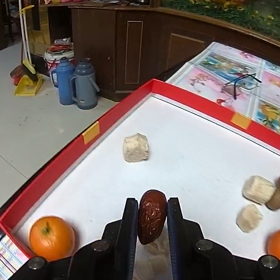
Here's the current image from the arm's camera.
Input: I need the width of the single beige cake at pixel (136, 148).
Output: around 2.5 cm
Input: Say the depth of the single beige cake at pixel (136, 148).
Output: around 20.3 cm
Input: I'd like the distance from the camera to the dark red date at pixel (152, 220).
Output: around 11.5 cm
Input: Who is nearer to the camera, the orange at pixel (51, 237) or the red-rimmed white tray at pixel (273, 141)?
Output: the orange
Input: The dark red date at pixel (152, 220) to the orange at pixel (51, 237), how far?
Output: around 7.1 cm
